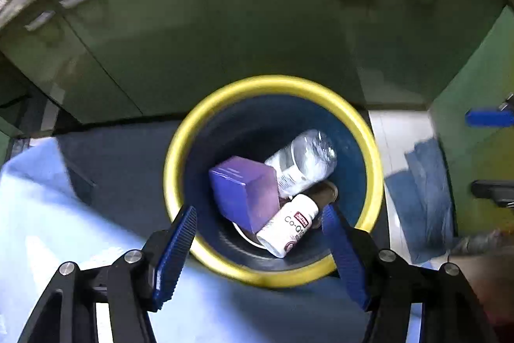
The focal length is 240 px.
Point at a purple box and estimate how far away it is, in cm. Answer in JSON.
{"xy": [244, 185], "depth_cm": 27.2}
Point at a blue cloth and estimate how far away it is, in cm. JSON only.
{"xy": [420, 191], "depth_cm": 81.3}
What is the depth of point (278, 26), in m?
0.56
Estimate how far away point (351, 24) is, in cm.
53.7
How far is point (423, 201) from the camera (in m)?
0.80
